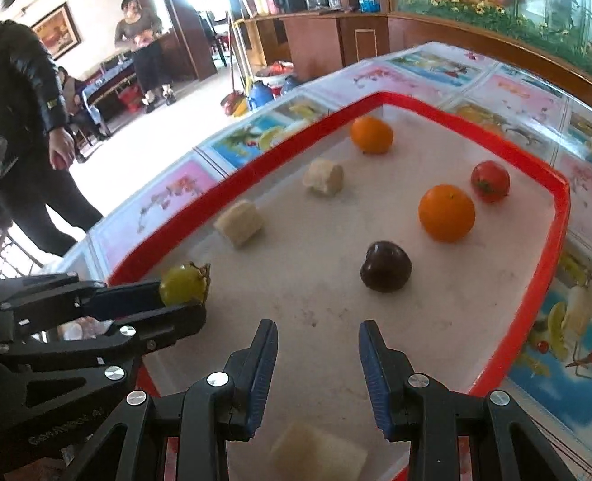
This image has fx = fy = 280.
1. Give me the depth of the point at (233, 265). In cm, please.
18cm
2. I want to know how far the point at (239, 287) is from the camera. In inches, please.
7in
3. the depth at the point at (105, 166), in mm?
2162mm
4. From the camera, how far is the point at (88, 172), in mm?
2224mm
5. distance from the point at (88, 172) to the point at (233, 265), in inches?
119in
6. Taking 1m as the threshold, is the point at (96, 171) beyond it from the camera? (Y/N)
Y
